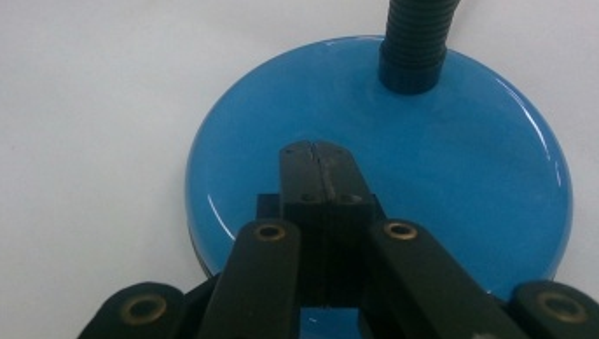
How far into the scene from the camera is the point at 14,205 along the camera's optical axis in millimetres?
162

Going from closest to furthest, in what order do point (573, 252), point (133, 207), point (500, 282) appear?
point (500, 282)
point (573, 252)
point (133, 207)

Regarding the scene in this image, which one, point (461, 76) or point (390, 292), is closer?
point (390, 292)

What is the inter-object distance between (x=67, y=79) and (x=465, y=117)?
0.207 m

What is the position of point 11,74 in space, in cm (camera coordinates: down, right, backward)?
(-5.7, -17.1, -21.8)

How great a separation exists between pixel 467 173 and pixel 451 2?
2.22 inches

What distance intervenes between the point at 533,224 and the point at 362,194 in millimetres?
70

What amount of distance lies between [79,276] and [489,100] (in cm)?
17.0

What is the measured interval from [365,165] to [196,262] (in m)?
0.072

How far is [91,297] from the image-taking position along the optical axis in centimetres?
13.6

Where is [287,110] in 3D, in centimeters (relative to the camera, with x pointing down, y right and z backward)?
(-2.3, -0.5, -14.9)

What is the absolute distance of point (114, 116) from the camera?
190mm

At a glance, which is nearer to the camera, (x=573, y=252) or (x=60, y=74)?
(x=573, y=252)

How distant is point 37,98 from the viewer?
0.203 meters

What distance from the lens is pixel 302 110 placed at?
0.148 m

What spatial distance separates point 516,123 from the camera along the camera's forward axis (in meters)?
0.140

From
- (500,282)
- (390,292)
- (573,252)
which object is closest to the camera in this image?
(390,292)

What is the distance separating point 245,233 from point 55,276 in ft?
0.368

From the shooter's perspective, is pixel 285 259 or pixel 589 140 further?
pixel 589 140

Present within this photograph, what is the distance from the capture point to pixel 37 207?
0.161 meters

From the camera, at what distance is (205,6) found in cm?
24.0

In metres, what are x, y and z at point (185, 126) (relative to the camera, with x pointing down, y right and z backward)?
(-0.021, -0.055, -0.182)

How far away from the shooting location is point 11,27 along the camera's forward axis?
0.248m
